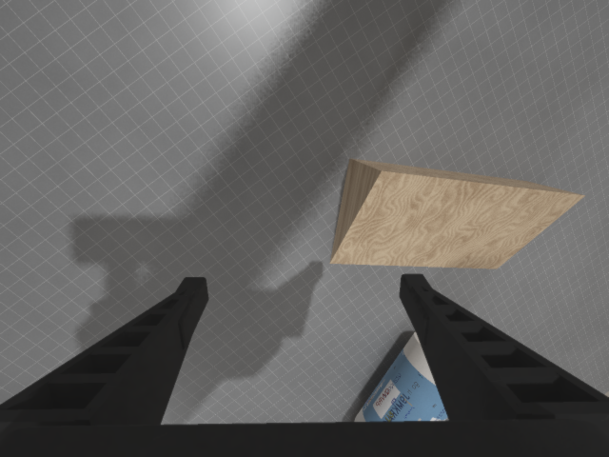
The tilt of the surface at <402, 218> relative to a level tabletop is 31°.
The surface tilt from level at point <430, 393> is 35°.
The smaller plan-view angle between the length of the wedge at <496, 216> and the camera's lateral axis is 9°.
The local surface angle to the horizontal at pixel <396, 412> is 58°.
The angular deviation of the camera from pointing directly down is 25°.
